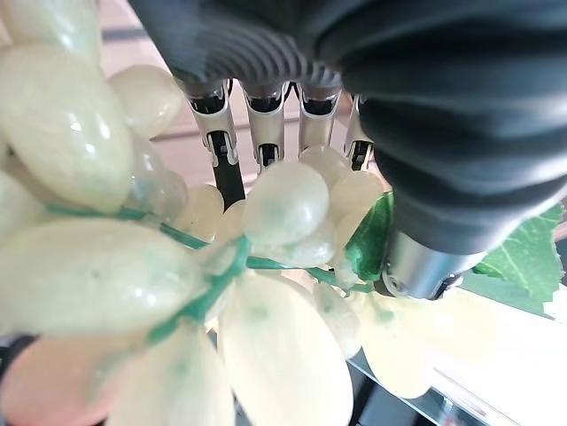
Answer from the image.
the spot at pixel [208, 372] z-depth (centimetres)	7.0
distance the spot at pixel [163, 43] to the spot at pixel [47, 338] (centimetres)	7.7
est. distance the spot at pixel [187, 270] to the spot at pixel [208, 372] (centimetres)	2.7
